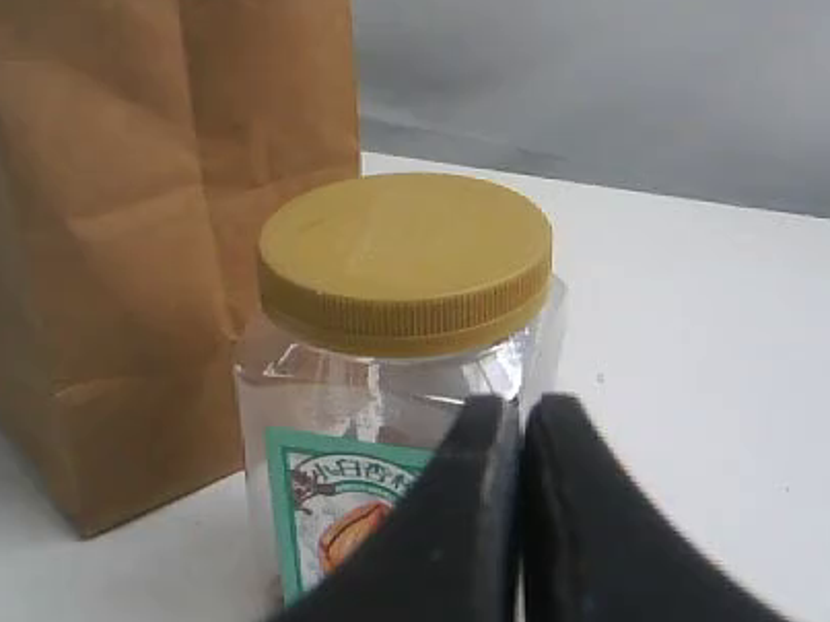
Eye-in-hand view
> Is the separation between the jar at (402, 324) and the tool tip below 30 centimetres?
Yes
> Please say if the bag at (106, 112) is on the left or right of the tool.
left
> How much farther forward along the gripper's pointing direction is the bag at (106, 112) than the fingertips in cm?
25.9
